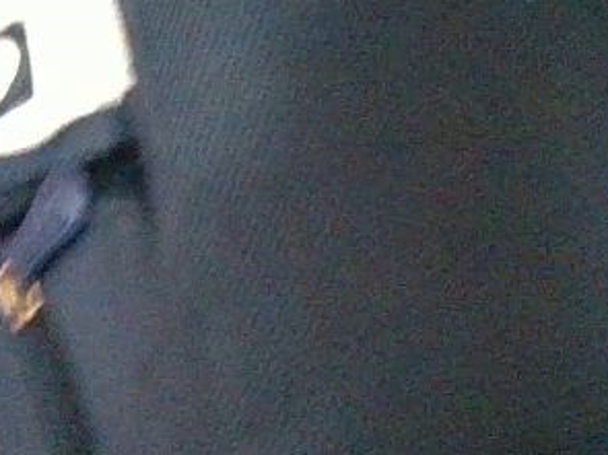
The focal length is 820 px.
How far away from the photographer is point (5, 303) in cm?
19.3

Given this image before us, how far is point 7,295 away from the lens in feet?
0.632

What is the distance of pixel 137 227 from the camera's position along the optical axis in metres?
0.176

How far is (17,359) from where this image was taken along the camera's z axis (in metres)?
0.189

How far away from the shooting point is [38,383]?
0.184 m

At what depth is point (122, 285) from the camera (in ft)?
0.576

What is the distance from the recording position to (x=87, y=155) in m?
0.180
